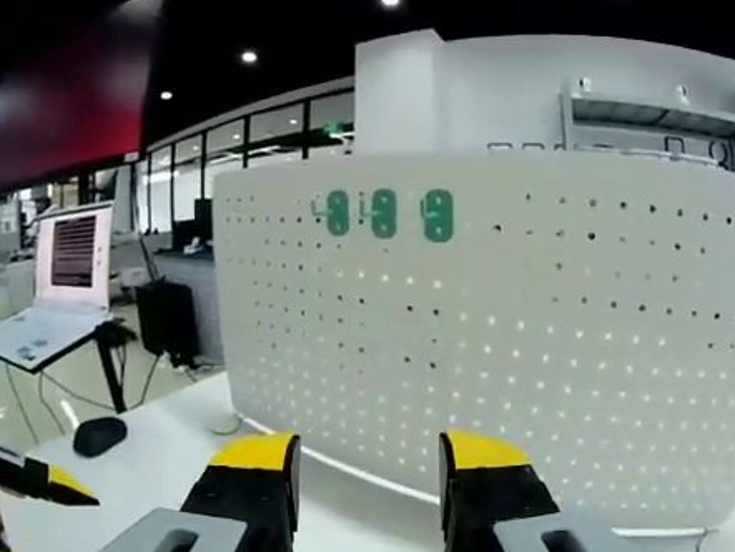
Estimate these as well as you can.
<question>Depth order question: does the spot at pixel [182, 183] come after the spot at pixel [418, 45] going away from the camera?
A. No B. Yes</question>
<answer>B.</answer>
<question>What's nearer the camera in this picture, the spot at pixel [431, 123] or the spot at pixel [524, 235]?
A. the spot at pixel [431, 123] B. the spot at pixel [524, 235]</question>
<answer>B.</answer>
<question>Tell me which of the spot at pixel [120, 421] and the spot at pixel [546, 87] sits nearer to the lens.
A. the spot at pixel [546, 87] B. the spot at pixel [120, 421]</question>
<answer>B.</answer>
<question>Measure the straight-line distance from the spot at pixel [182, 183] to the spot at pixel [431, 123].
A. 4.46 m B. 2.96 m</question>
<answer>A.</answer>
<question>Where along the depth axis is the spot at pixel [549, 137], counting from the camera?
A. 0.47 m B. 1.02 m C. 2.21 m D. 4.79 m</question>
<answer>C.</answer>
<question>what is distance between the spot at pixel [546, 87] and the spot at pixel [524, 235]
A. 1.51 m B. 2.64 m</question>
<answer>B.</answer>
